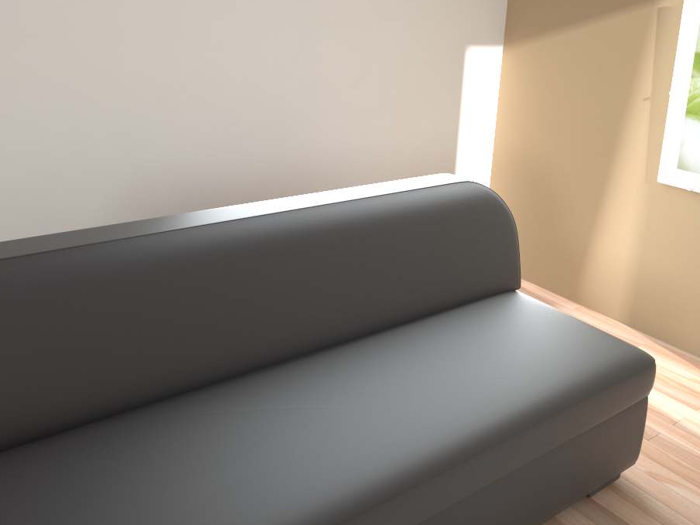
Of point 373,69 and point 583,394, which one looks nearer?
point 583,394

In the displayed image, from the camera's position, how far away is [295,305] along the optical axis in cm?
203

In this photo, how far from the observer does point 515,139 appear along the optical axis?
3707 mm

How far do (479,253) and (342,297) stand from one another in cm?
61

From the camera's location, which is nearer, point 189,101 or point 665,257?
point 189,101

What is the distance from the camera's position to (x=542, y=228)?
145 inches

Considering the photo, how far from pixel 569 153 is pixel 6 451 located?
111 inches

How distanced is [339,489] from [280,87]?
73.4 inches

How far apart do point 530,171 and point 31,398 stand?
2785 mm

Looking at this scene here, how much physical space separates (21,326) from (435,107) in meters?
2.41

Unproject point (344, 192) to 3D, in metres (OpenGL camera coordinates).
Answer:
(-0.02, 0.24, -2.34)

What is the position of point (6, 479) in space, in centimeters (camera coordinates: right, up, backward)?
(-72, -45, -152)

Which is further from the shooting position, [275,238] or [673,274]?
[673,274]

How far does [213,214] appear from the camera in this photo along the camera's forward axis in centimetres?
206

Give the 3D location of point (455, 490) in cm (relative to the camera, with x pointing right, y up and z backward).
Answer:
(25, -53, -169)

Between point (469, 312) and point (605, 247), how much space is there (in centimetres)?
138

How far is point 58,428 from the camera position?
1.66 meters

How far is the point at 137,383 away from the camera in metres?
1.76

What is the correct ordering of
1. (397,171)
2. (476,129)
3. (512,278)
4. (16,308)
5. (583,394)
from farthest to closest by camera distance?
(476,129) > (397,171) > (512,278) > (583,394) > (16,308)

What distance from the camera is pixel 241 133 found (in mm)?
2874

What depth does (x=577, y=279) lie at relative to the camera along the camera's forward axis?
3.58 m

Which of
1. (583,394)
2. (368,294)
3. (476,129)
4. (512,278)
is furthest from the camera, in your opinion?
(476,129)

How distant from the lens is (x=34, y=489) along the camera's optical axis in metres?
1.50
